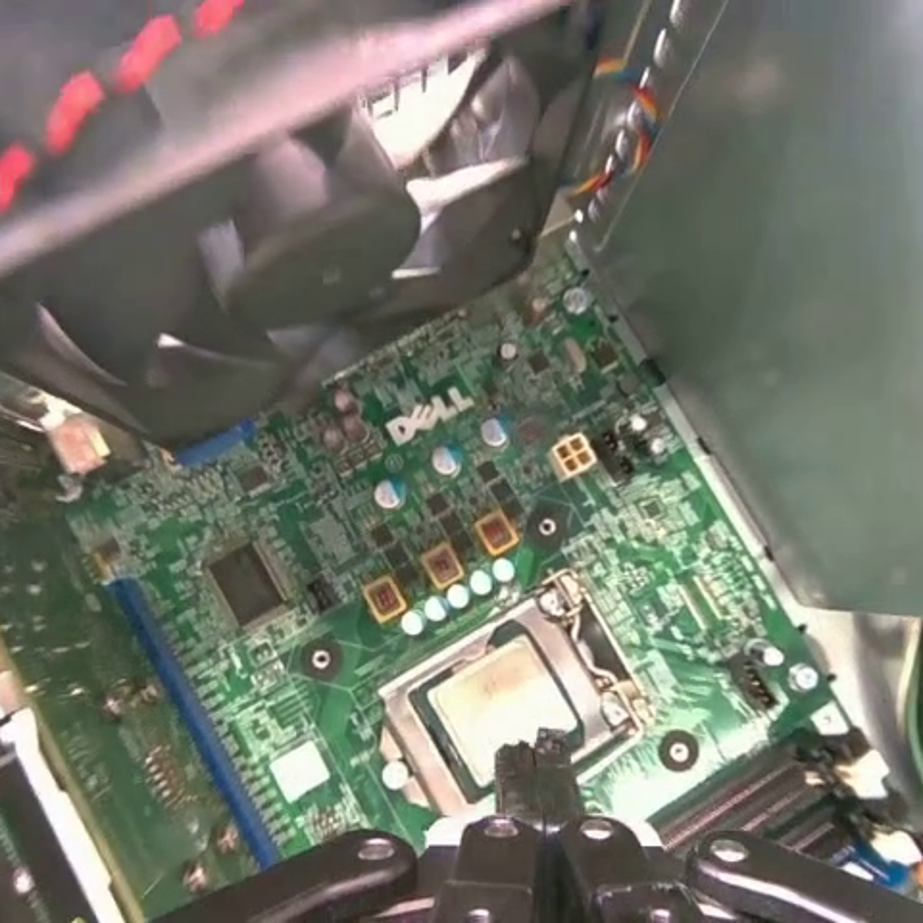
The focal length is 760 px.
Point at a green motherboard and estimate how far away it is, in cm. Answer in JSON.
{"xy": [472, 552], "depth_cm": 22.5}
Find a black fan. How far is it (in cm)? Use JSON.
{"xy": [202, 306], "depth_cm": 13.5}
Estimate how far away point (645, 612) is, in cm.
22.7
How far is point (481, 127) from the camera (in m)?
0.132
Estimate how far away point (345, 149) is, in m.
0.120
